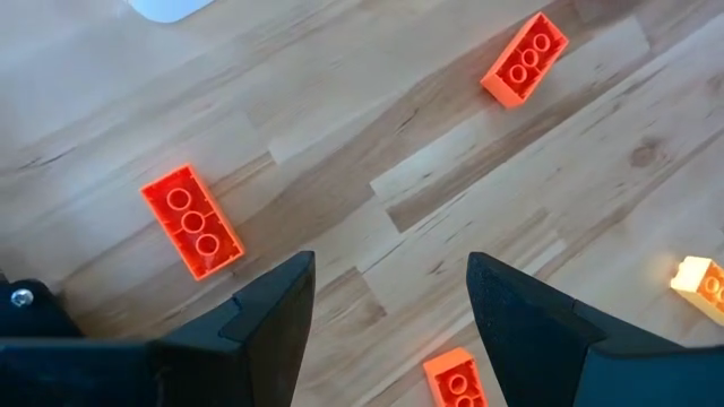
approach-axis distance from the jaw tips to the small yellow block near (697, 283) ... 164mm
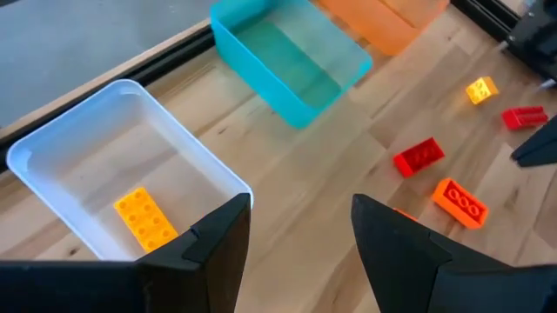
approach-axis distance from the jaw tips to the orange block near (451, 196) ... 230mm
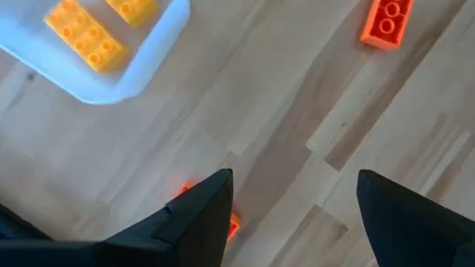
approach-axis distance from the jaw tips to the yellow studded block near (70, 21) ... 183mm
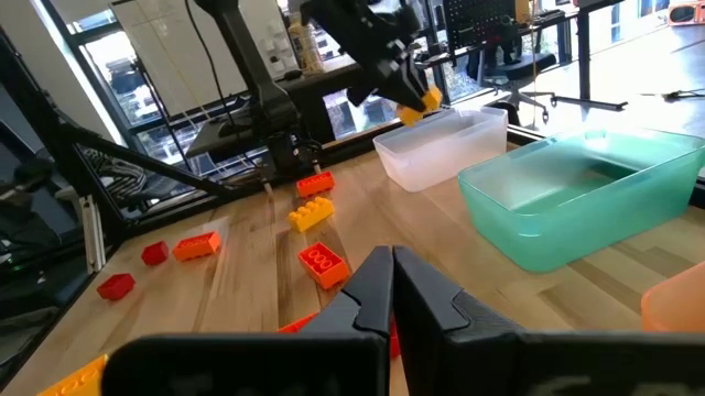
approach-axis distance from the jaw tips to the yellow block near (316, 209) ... 399mm
